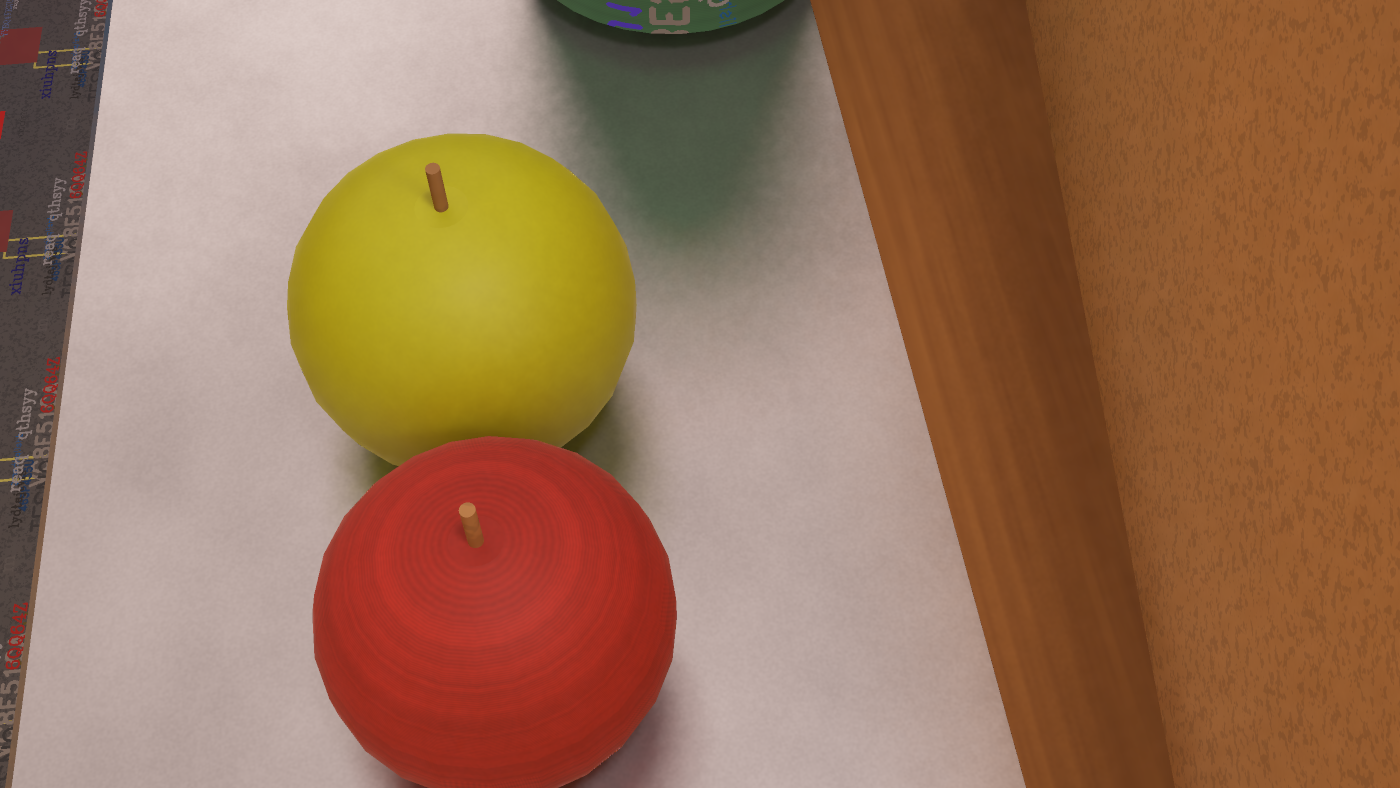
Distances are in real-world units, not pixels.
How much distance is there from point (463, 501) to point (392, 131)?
14.0 cm

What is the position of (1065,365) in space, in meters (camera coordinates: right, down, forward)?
(0.075, -0.006, 0.328)

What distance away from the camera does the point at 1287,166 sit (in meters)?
0.22

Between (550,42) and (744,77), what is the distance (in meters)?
0.05

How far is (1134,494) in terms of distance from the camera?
301mm

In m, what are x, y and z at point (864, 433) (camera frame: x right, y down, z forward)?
(0.033, 0.008, 0.320)

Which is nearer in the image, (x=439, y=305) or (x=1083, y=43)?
(x=439, y=305)

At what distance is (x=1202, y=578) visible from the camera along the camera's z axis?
26.2 cm

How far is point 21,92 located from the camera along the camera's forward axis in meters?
1.56

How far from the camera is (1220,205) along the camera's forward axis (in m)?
0.25

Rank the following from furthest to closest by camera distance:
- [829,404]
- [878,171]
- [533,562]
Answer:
[878,171], [829,404], [533,562]

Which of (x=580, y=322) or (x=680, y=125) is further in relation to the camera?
(x=680, y=125)

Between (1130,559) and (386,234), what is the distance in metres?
0.15

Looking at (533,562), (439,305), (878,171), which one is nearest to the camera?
(533,562)

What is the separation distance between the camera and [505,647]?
0.24m

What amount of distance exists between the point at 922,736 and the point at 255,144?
198mm

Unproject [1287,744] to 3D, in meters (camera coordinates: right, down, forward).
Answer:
(0.083, 0.050, 0.227)

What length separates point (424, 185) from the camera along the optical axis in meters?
0.28

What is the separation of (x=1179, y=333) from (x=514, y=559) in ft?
0.39

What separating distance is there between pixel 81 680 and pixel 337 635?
0.07m

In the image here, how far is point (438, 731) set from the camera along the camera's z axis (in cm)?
24.3

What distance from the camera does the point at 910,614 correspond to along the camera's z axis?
0.30 meters

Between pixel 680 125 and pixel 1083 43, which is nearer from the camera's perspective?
pixel 1083 43
